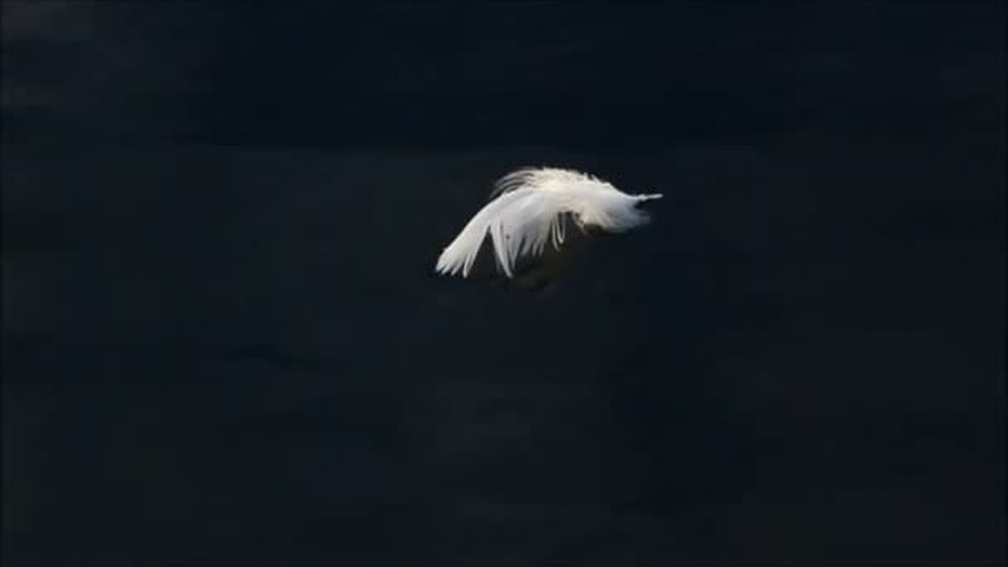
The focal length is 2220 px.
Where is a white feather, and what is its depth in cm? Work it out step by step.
Pixel: (539, 216)
Opposite edges: (441, 252), (659, 194)
Apparent span = √((659 - 441)² + (252 - 194)²) = 226 px
Physical span ≈ 8.0 cm
Distance from the camera = focal length · physical span / apparent span = 2220 · 8.0 / 226 = 78.6 cm
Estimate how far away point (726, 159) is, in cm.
79.7
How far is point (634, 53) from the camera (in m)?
0.814
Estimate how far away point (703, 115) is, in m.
0.805
